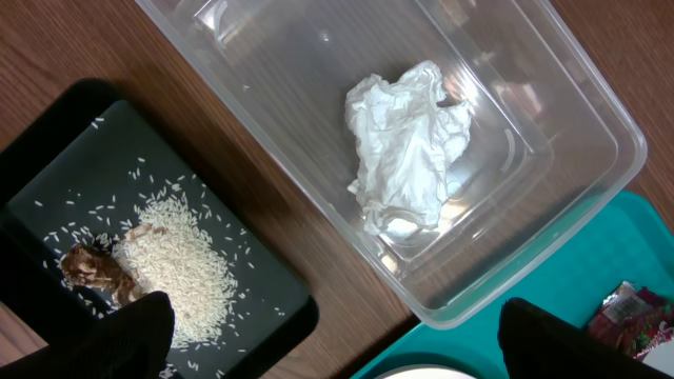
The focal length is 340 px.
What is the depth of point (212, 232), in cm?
30.9
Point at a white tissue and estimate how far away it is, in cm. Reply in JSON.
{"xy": [413, 133], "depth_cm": 26.0}
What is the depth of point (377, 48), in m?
0.302
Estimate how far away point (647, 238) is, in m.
0.330
